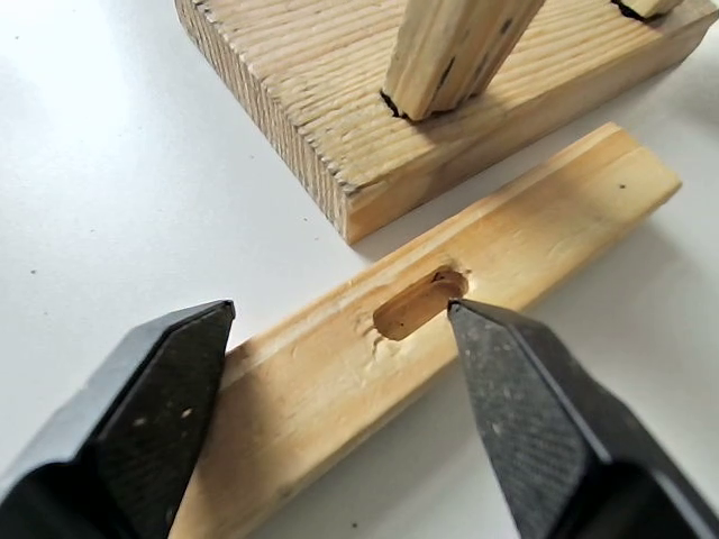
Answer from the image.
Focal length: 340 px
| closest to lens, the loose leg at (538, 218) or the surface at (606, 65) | The loose leg at (538, 218) |
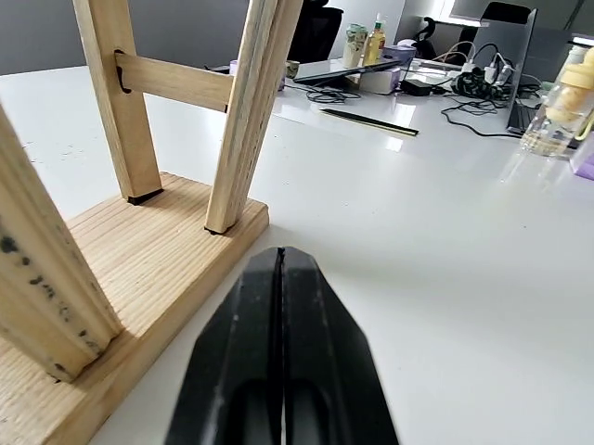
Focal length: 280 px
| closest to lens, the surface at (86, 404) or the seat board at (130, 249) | The surface at (86, 404) |
